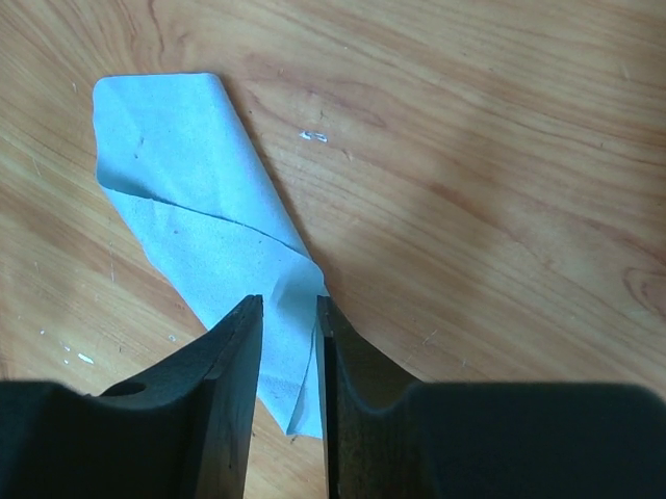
- the spot at (x=410, y=114) observed depth (mm): 132
- d(the spot at (x=291, y=311), the spot at (x=606, y=273)) (mm): 97
- camera depth of the spot at (x=638, y=127) (mm): 118
